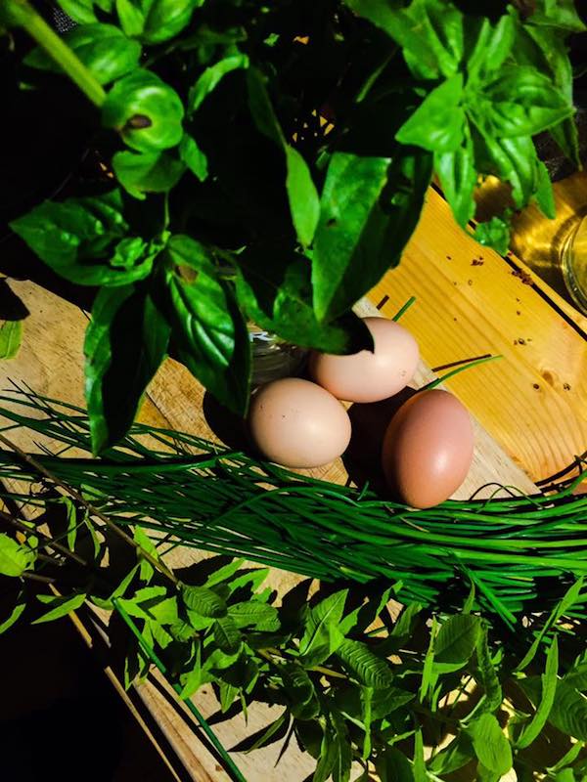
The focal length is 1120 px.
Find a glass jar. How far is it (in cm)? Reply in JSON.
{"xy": [274, 357], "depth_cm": 55.0}
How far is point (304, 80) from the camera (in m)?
0.420
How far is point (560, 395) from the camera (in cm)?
60.9
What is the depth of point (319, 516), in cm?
54.8
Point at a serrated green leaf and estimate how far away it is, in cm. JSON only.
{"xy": [544, 699], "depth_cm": 47.6}
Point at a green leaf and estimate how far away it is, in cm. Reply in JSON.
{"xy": [293, 160], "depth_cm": 35.1}
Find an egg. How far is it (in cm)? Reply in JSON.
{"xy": [428, 449], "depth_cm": 53.4}
